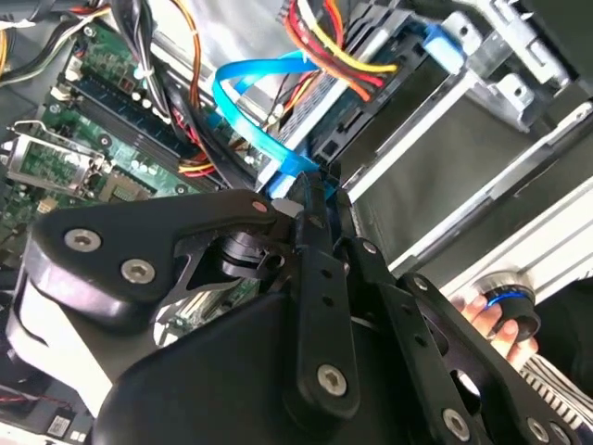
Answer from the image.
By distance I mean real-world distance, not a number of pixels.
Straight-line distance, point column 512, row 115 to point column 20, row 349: 196 mm.
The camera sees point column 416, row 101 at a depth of 160 mm.
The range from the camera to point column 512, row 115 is 167 mm.
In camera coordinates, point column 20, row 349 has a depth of 72 mm.
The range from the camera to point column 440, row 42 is 137 mm.
